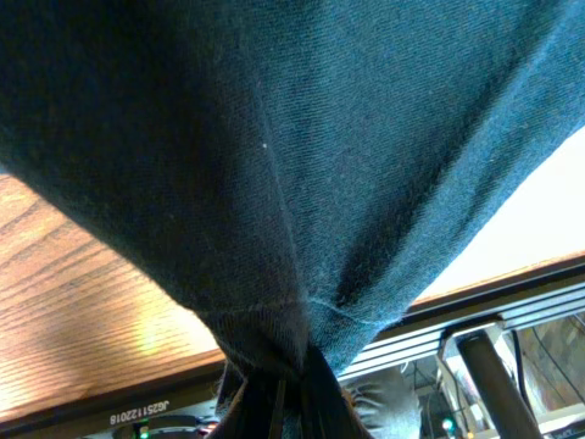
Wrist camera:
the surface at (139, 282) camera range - 0.208 m
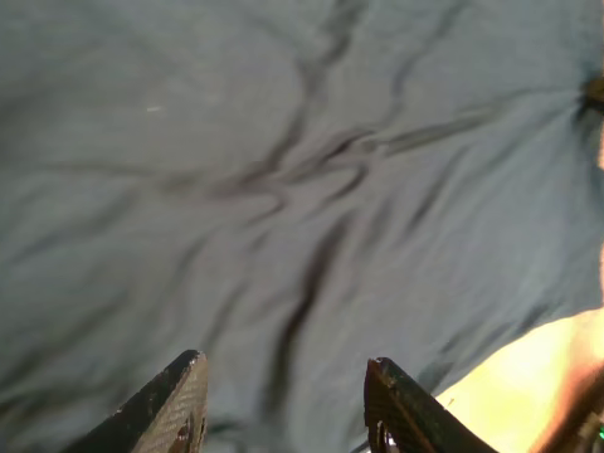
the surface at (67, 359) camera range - 0.162 m
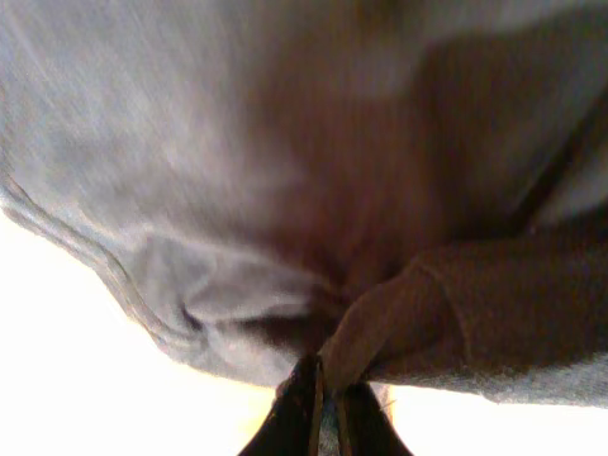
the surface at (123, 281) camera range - 0.164 m
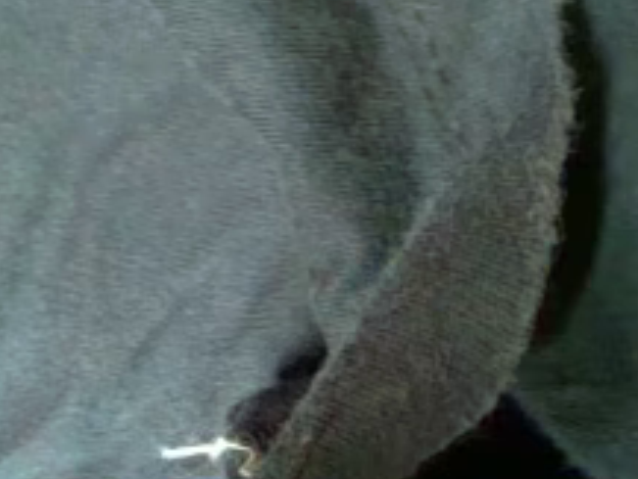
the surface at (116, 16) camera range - 0.115 m
